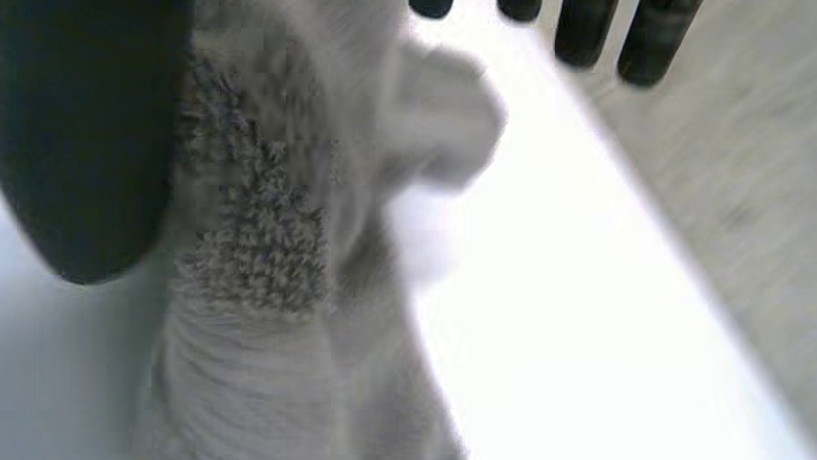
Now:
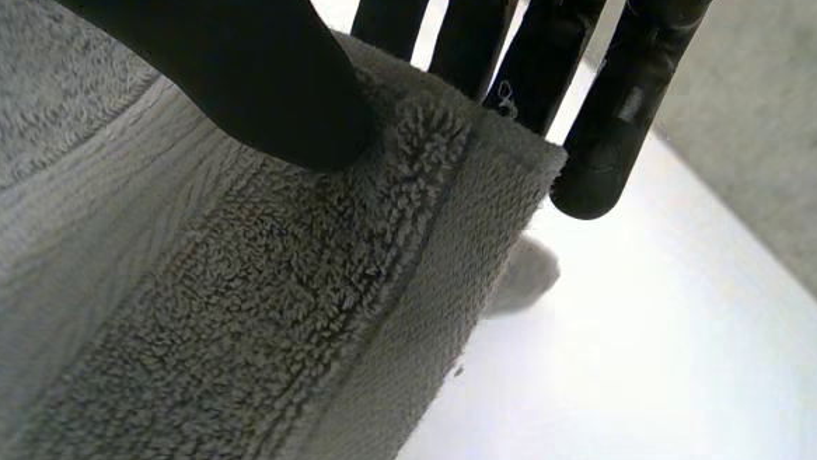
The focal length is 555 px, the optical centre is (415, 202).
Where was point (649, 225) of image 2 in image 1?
[725, 422]
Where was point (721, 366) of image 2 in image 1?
out of view
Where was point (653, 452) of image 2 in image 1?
out of view
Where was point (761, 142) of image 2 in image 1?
out of view
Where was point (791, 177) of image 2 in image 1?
out of view
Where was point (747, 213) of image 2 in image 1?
[807, 423]
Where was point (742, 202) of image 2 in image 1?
[803, 410]
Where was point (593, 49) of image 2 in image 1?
[679, 223]
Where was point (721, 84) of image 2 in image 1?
[802, 291]
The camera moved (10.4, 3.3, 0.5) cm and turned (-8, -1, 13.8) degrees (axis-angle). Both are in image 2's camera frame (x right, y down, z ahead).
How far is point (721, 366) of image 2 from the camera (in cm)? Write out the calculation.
In image 1: out of view, so can't triangulate
Depth ≈ 39.1 cm
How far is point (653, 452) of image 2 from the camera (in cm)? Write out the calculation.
In image 1: out of view, so can't triangulate
Depth ≈ 29.8 cm
